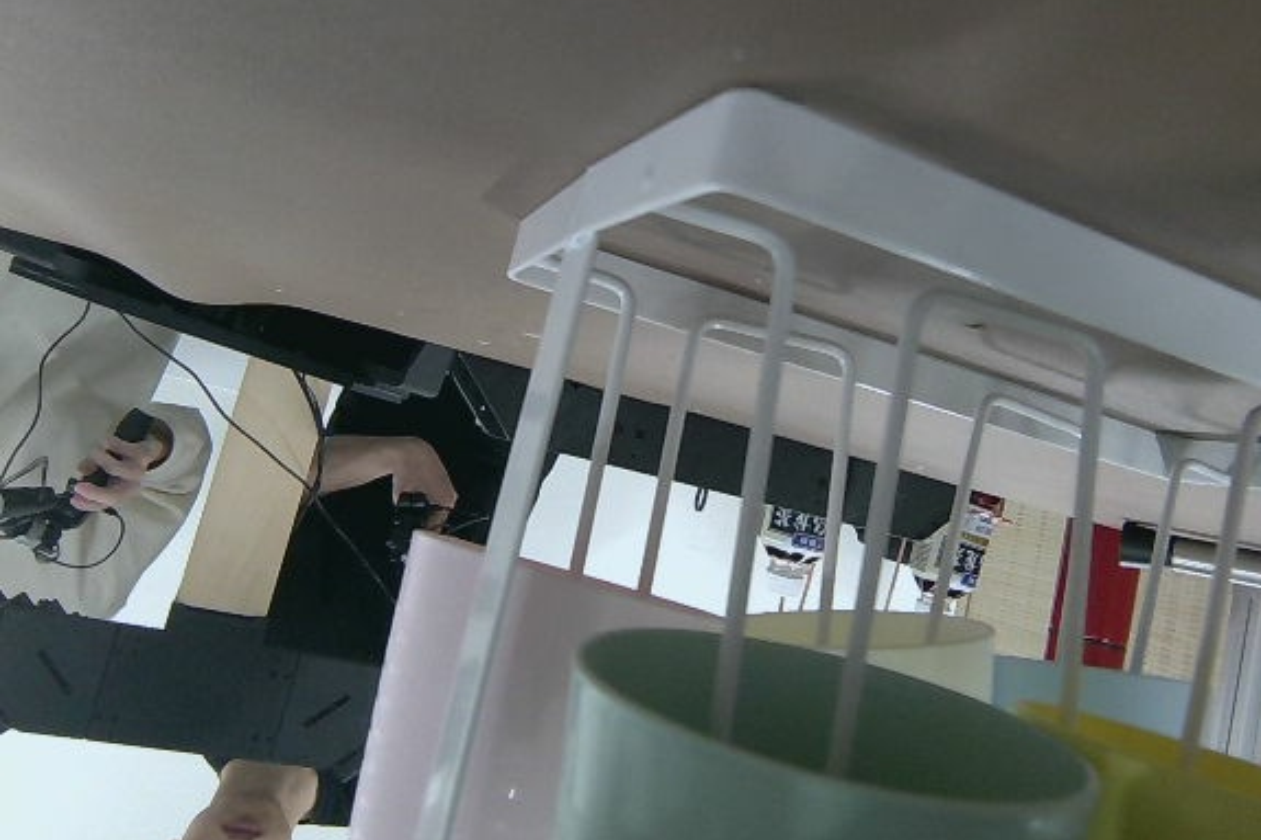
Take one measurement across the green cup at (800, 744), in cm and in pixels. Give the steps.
Physical size ≈ 7.2 cm
Opposite edges: (566, 744), (1062, 744)
Size in pixels = 1062 − 566 = 496 px
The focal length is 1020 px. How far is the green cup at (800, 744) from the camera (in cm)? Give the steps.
Distance from the camera = focal length × physical size ÷ size in pixels = 1020 × 7.2 ÷ 496 = 14.8 cm
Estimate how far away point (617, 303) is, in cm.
25.8
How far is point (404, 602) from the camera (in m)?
0.22
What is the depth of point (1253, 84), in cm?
10.6
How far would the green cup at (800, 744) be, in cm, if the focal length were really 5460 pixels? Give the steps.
Distance from the camera = focal length × physical size ÷ size in pixels = 5460 × 7.2 ÷ 496 = 79.3 cm
